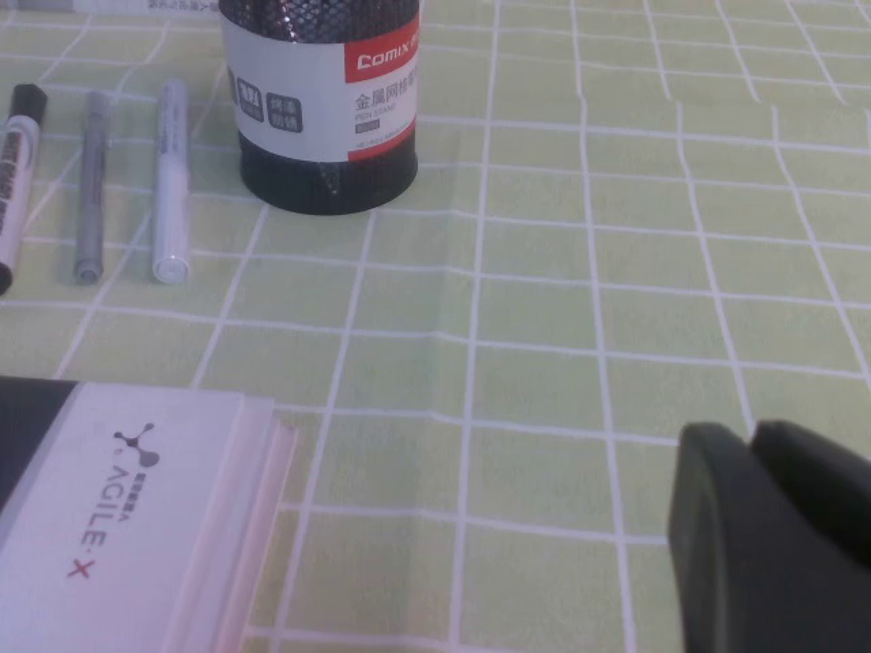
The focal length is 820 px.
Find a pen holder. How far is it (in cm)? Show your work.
Pixel: (323, 110)
Edges: (234, 108), (417, 108)
Span in pixels = 417 - 234 = 183 px
Real span: about 7.7 cm
Distance = focal length * real span / span in pixels = 820 * 7.7 / 183 = 34.5 cm
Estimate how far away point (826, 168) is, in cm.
39.9
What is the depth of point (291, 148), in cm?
33.9
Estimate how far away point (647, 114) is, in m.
0.430
